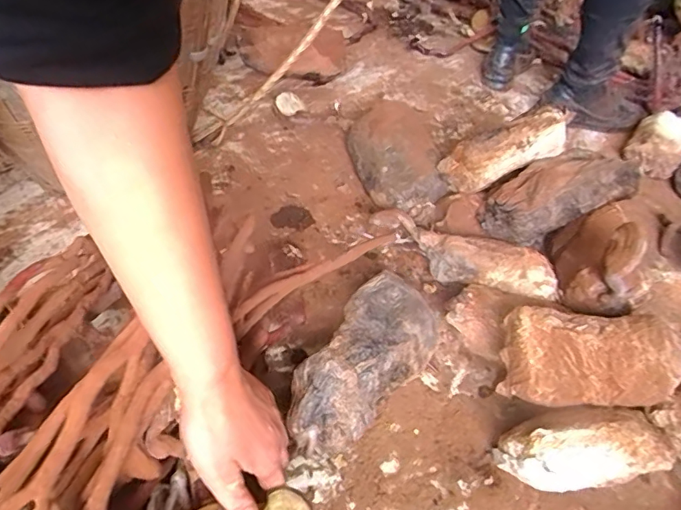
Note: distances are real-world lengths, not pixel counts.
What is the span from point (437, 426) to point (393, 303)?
0.455 ft

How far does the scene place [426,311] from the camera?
53.4 centimetres

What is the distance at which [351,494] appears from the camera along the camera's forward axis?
46.3 centimetres

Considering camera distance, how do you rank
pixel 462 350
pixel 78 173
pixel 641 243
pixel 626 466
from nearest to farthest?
pixel 78 173, pixel 626 466, pixel 641 243, pixel 462 350

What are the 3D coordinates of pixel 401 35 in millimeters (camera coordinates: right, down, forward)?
(153, -554, 1245)

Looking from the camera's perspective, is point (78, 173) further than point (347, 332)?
No

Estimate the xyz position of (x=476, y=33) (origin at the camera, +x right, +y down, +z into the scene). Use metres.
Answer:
(0.343, -0.558, 1.239)

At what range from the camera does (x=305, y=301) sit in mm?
615

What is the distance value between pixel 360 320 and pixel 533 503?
0.802 feet

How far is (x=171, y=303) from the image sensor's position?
0.297 meters

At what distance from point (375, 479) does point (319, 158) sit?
1.708 feet

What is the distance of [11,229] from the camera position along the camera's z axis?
0.625 metres

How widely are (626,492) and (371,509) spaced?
268mm

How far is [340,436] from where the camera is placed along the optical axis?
459 mm

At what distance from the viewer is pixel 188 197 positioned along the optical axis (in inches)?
11.10

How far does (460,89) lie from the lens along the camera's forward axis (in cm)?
106.7

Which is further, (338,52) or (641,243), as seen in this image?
(338,52)

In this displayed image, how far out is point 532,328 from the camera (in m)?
0.489

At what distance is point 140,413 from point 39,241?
386 mm

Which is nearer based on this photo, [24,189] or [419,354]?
[419,354]

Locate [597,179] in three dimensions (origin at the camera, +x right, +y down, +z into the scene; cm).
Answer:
(33.1, -9.7, 63.4)

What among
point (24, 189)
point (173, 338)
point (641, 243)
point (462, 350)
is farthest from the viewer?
point (24, 189)

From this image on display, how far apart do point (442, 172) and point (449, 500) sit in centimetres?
42.4
